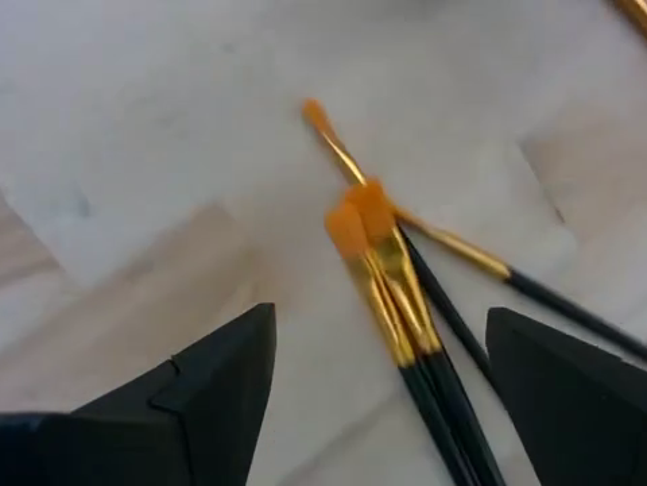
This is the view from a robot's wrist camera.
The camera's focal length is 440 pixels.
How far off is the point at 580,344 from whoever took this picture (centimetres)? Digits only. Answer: 8.0
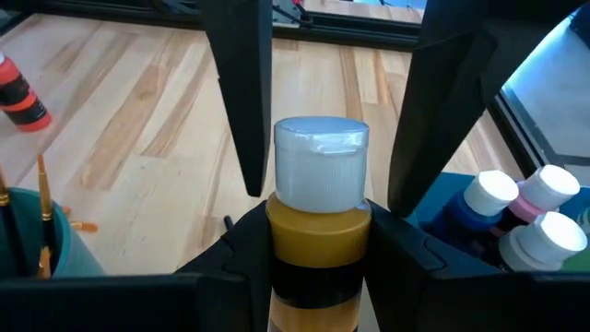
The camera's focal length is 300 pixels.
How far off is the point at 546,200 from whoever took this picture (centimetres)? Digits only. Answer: 21.2
